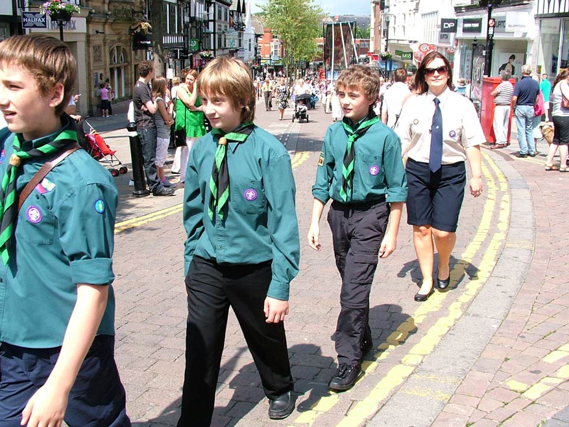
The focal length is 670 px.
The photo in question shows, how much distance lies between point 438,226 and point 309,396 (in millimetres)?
2395

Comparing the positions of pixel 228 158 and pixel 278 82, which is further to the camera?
pixel 278 82

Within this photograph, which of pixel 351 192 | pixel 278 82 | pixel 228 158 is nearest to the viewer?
pixel 228 158

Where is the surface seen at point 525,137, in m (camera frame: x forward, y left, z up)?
(15.11, -5.41, 1.71)

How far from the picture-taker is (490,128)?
18302 mm

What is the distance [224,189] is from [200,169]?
202mm

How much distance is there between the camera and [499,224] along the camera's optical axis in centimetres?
892

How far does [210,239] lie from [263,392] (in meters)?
1.34

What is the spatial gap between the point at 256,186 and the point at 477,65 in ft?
111

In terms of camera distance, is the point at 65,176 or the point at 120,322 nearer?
the point at 65,176

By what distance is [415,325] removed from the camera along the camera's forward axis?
5.40 m

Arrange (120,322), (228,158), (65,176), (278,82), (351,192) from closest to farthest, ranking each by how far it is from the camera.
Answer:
1. (65,176)
2. (228,158)
3. (351,192)
4. (120,322)
5. (278,82)

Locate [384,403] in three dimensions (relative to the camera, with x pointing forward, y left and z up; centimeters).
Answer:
(407, -60, -115)

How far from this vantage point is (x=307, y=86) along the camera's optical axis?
31.5 meters

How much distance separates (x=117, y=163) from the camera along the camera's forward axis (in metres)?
14.2

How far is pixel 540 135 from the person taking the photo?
1668 centimetres

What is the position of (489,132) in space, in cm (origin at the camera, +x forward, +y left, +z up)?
(1832, -558, 220)

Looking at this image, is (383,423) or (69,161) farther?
(383,423)

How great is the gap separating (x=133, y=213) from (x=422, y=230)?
4921 mm

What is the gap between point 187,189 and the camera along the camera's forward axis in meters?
3.50

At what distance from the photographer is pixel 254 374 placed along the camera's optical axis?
179 inches

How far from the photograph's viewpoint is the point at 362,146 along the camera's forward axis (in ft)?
14.4

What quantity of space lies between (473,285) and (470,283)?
54 mm
